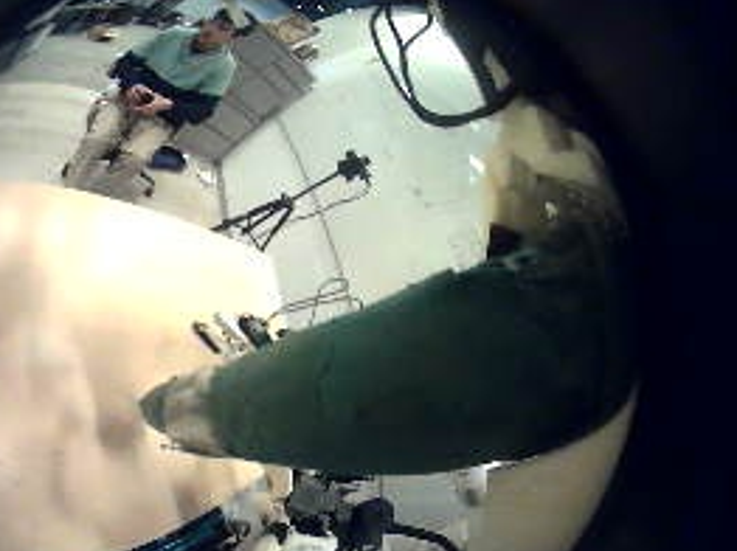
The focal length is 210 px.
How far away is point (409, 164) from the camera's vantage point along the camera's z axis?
1.273 metres

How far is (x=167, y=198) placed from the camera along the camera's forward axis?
3.464 ft

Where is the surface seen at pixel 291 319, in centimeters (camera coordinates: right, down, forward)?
(-44.9, 25.7, 120.3)

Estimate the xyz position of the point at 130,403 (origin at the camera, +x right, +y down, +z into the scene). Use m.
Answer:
(-0.367, 0.205, 0.143)

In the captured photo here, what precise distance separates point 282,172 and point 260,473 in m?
1.816

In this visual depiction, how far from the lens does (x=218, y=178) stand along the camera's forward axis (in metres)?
1.720

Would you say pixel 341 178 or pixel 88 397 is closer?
pixel 88 397

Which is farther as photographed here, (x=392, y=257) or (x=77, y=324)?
(x=392, y=257)

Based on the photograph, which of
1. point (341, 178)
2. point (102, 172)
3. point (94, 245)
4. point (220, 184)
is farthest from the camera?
point (220, 184)

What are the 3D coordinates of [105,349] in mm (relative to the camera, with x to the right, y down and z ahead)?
(-407, 102, 137)

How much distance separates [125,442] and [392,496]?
1.385 m

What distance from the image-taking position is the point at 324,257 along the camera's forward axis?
1.276 meters

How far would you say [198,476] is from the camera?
19.7 cm

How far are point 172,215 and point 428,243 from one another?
64.45 inches

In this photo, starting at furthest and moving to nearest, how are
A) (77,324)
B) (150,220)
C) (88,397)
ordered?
(150,220) > (77,324) > (88,397)

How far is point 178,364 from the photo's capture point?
27.5cm

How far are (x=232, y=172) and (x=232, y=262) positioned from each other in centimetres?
166.5

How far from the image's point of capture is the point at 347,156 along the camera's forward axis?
0.844m

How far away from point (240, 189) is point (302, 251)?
935 millimetres

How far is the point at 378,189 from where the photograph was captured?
1285 mm

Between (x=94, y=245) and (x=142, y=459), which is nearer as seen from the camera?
(x=142, y=459)

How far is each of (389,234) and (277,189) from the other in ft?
2.983

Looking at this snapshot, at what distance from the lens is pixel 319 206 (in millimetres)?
1340
